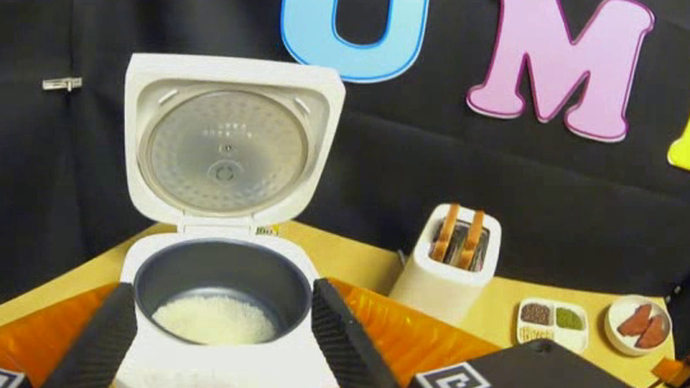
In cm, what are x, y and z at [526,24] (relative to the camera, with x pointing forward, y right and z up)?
(63.9, 35.6, 31.2)

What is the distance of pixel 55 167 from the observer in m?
0.828

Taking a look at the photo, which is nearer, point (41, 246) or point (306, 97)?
point (306, 97)

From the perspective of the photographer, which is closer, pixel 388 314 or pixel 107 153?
pixel 388 314

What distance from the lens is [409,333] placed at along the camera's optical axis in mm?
123

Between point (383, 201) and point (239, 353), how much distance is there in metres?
0.571

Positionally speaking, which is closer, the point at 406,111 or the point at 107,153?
the point at 406,111

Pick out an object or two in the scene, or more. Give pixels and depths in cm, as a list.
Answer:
- white rice cooker (225, 387): 28.4 cm

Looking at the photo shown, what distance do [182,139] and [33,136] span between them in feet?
2.052

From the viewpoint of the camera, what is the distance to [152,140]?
0.401 metres

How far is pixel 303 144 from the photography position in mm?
468

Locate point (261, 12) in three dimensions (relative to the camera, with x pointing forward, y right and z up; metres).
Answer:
(0.721, -0.153, 0.408)

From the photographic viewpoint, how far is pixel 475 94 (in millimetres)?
719

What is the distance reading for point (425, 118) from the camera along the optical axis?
75.8 cm

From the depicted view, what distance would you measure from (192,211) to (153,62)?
0.727 ft

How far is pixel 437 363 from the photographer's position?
0.344 ft

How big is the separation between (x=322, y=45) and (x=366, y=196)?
14.00 inches

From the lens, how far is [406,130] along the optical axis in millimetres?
775
